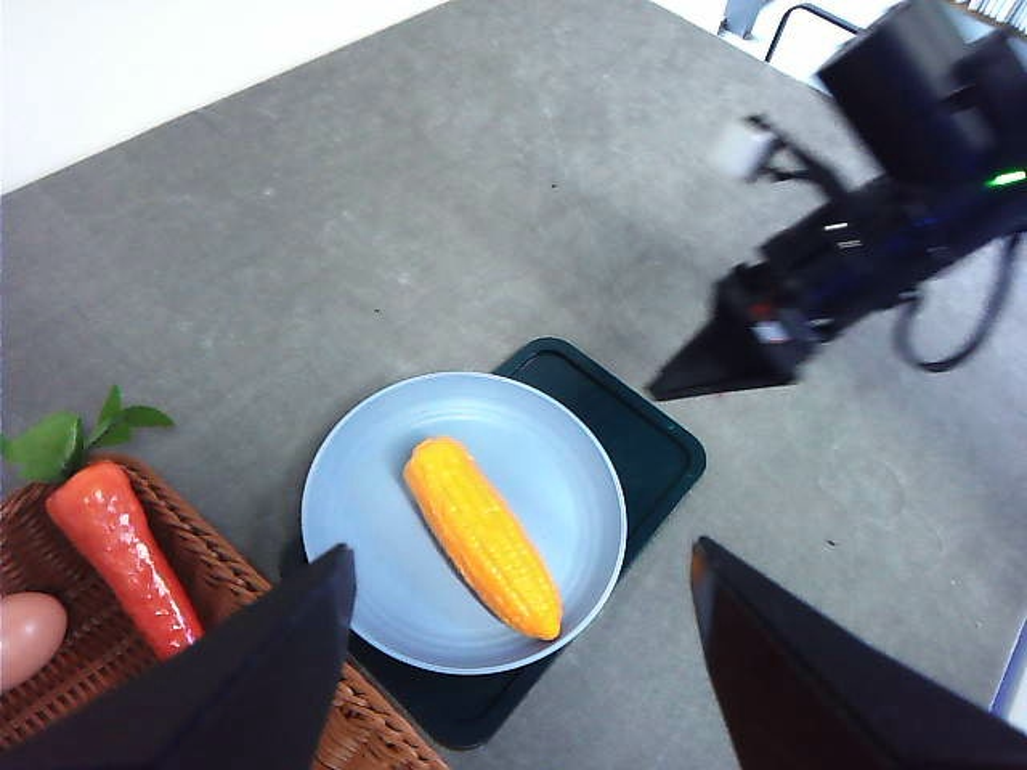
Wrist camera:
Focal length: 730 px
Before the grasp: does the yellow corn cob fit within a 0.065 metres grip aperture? yes
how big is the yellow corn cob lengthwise Estimated 0.141 metres.
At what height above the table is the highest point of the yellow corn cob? Its top is 0.050 metres up.
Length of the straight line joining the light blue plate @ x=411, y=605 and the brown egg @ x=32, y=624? Roughly 0.195 metres in a straight line.
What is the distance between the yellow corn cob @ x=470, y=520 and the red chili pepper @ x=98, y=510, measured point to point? Looks like 0.196 metres.
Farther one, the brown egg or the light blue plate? The light blue plate is further.
